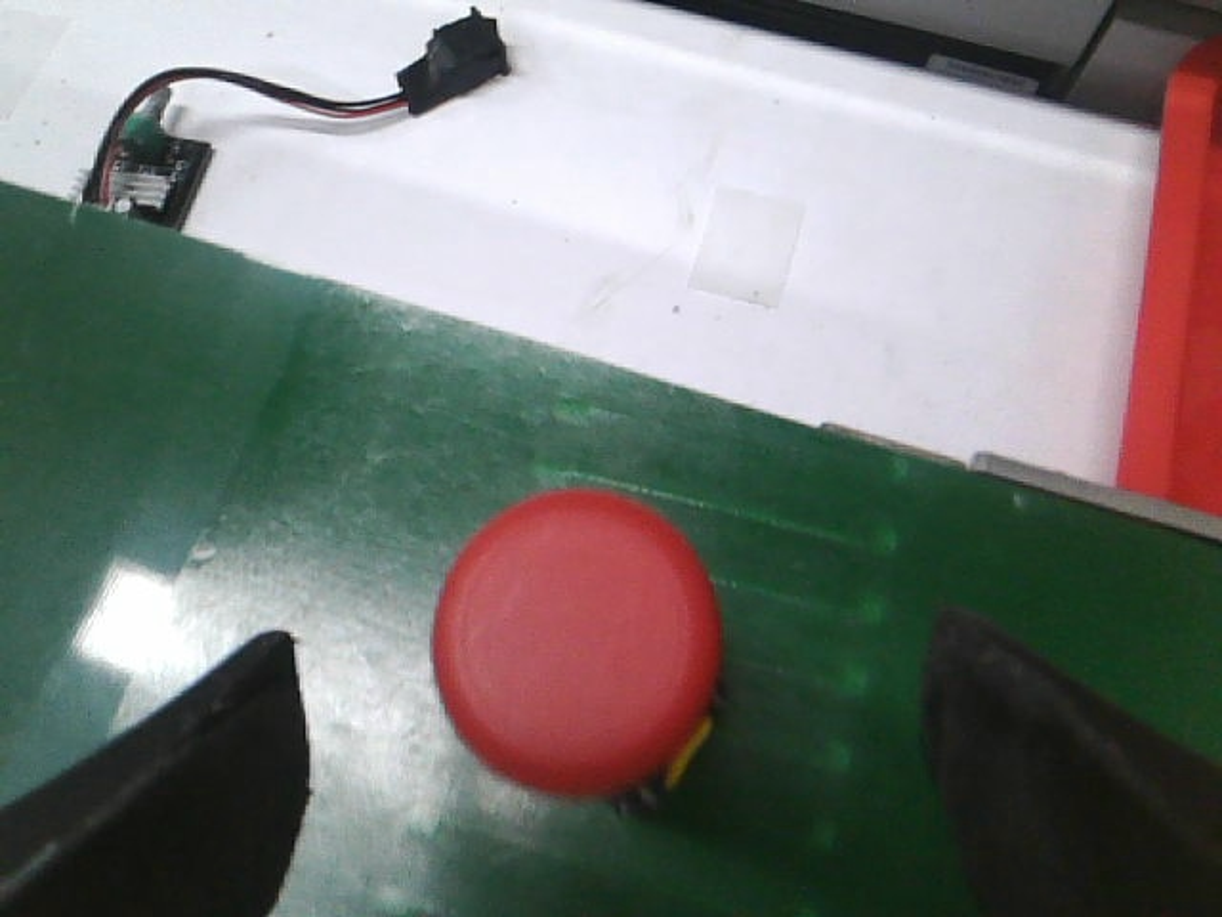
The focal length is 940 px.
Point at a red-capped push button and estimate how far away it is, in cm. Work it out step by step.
Pixel: (579, 621)
Edges: (577, 490), (577, 793)
Size in the image = 793 - 490 = 303 px
Real size ≈ 4.2 cm
Depth = focal length · real size / size in the image = 940 · 4.2 / 303 = 13.0 cm
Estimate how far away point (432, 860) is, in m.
0.18
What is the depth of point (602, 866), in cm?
17.9
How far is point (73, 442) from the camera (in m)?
0.21
